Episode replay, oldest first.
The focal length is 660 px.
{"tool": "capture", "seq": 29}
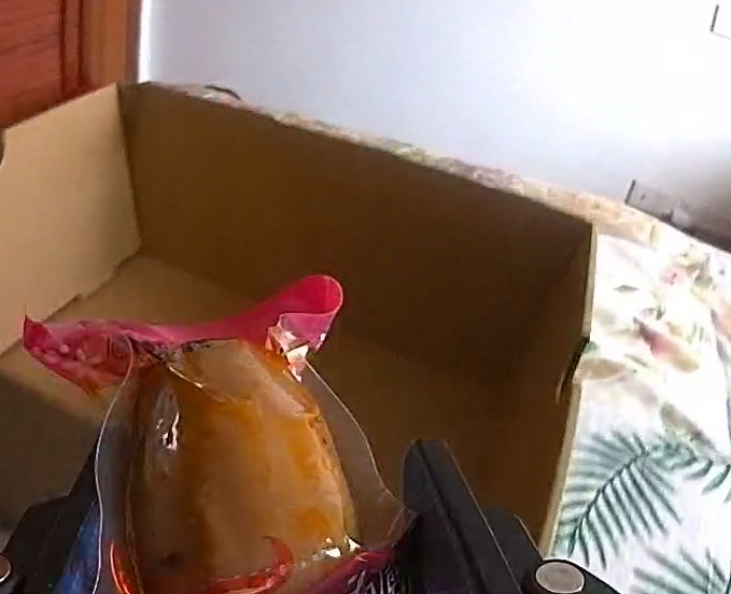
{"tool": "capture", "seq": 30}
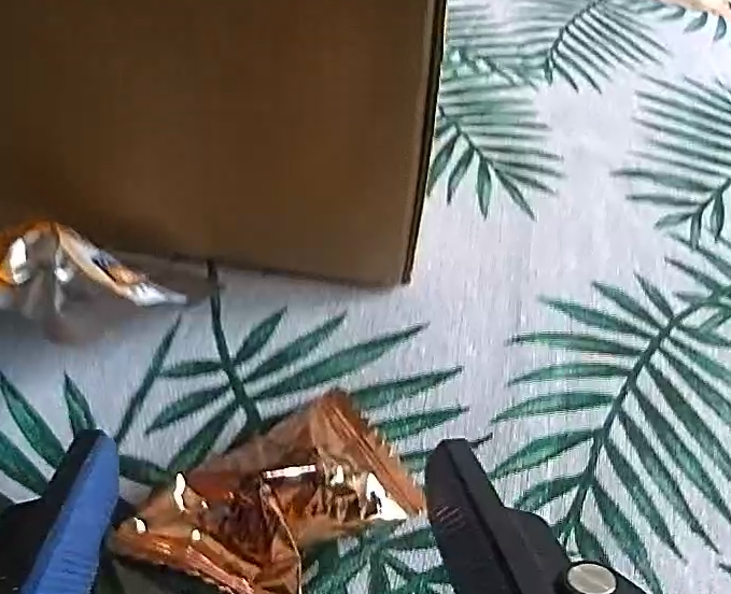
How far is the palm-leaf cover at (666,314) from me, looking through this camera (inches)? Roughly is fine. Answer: roughly 7 inches
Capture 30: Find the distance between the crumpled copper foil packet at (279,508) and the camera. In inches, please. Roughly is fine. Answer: roughly 4 inches
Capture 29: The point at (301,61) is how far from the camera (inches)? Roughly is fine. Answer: roughly 82 inches
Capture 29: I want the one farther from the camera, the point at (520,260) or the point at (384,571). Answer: the point at (520,260)
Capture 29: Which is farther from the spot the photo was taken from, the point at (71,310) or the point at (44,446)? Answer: the point at (71,310)
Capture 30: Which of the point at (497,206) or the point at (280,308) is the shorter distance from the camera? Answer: the point at (280,308)
